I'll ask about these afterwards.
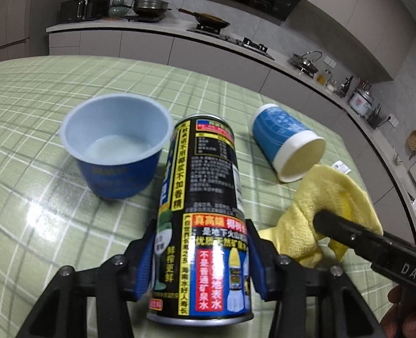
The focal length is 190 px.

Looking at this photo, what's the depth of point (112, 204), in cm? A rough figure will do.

~13 centimetres.

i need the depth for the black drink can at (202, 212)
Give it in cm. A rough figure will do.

~9 centimetres.

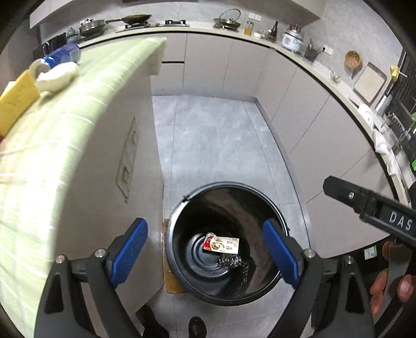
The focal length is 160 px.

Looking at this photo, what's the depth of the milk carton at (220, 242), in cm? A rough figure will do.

~45 centimetres.

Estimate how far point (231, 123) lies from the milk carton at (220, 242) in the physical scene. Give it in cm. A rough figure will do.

~126 centimetres.

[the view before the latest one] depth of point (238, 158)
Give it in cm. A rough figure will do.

~21 centimetres.

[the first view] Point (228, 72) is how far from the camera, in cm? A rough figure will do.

~133 centimetres.

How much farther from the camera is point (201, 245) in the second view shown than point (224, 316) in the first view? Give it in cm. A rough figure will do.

42 centimetres.

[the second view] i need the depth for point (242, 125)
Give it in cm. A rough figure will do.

~148 centimetres.

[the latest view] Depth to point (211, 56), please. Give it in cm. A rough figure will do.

~122 centimetres.

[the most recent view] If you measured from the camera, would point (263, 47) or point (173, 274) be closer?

Point (173, 274).

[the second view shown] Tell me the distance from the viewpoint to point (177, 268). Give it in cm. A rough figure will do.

~23 centimetres.

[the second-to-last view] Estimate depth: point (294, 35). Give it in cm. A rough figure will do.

~141 centimetres.

